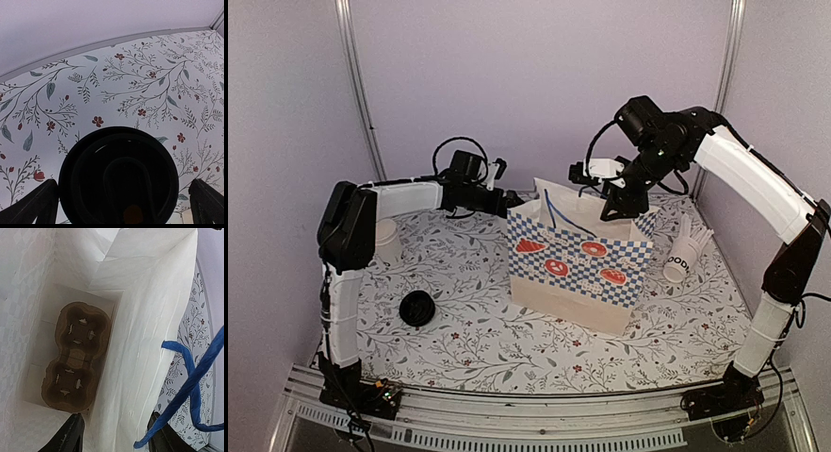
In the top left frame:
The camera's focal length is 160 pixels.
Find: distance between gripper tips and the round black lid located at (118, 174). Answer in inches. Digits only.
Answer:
0.5
